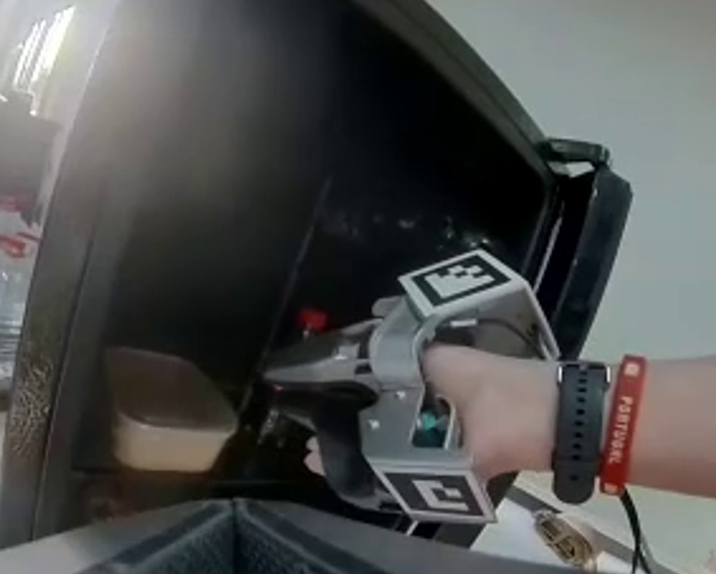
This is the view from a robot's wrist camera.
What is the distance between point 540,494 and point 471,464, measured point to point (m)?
1.506 m
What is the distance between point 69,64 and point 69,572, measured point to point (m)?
3.577 m
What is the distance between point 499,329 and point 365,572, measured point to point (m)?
0.202 m
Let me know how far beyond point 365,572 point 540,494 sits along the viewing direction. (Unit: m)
1.284 m
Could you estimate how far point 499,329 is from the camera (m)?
0.250 m
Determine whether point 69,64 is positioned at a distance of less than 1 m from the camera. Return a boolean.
False
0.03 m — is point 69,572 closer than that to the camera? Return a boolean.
False
